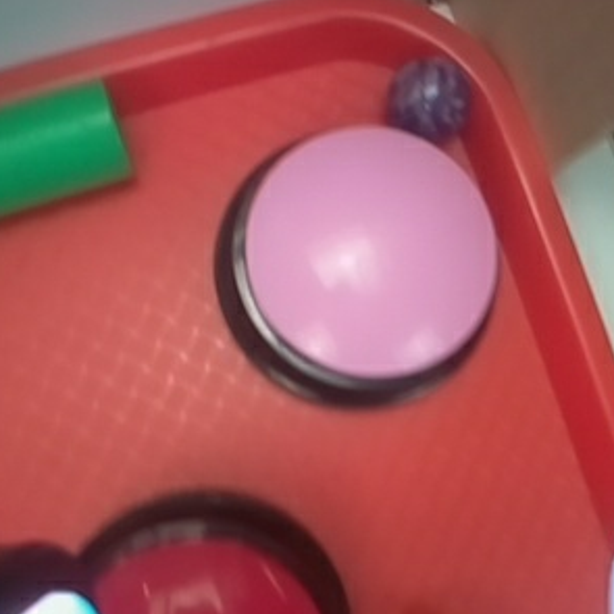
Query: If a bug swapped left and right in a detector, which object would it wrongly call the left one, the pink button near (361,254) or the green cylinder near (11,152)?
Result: the pink button
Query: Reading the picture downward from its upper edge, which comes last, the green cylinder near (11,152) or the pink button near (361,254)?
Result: the pink button
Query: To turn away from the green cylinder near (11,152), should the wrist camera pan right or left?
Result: right
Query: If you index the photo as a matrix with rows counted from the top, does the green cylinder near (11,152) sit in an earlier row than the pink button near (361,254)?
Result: yes
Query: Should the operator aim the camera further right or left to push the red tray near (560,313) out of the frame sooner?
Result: left
